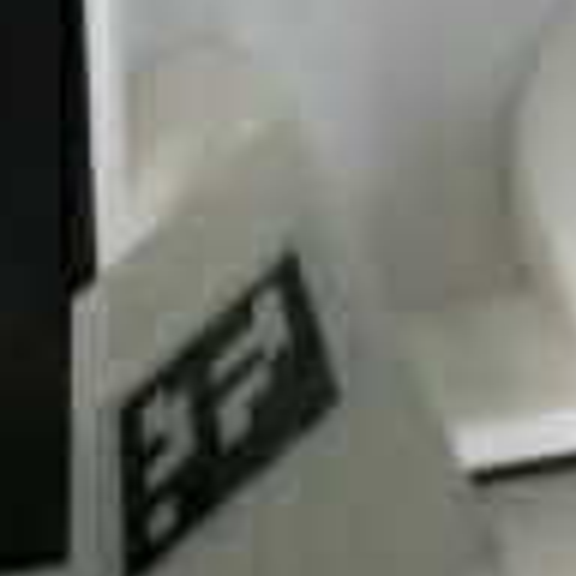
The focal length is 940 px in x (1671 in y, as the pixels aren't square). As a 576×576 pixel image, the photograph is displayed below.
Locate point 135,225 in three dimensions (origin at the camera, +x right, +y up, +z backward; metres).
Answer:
(-0.019, 0.004, -0.117)

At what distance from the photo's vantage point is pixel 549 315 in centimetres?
15.6

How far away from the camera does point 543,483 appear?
0.160 metres

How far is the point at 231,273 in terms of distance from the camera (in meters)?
0.099

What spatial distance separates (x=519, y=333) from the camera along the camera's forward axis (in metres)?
0.154

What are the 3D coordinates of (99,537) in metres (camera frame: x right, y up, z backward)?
(-0.017, -0.013, -0.083)

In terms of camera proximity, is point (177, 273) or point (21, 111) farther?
point (21, 111)

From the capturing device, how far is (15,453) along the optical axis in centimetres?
15.2

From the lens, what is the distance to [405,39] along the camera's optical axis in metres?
0.151

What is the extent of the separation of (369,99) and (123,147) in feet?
0.155

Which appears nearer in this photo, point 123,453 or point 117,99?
point 123,453

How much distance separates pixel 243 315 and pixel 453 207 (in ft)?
0.241

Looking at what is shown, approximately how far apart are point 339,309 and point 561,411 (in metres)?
0.064

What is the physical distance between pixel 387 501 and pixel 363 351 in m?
0.013

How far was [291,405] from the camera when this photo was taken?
0.080 m

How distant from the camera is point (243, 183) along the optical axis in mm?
109

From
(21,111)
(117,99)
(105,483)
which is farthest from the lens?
(21,111)

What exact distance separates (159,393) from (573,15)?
8.8cm

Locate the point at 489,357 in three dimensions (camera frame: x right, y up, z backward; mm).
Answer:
(30, -6, -149)

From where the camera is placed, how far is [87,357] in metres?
0.104

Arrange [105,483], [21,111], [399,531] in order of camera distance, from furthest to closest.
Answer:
[21,111]
[105,483]
[399,531]

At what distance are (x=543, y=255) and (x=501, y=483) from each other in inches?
0.90

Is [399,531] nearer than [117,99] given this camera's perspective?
Yes
